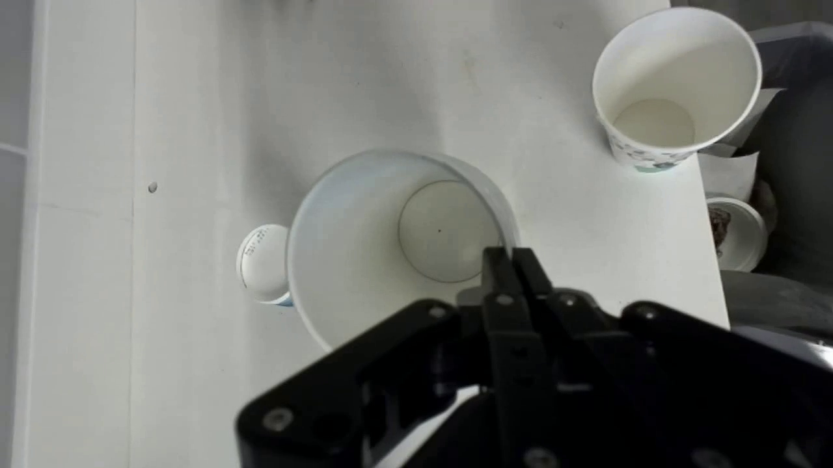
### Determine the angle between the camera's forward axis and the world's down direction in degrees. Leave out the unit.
21

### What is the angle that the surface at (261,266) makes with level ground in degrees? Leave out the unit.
4

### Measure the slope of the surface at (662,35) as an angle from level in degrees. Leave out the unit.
84

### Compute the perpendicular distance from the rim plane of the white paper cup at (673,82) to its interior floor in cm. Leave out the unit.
10.8

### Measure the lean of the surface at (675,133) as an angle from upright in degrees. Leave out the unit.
88

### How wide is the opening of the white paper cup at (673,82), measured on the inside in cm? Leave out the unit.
8.0

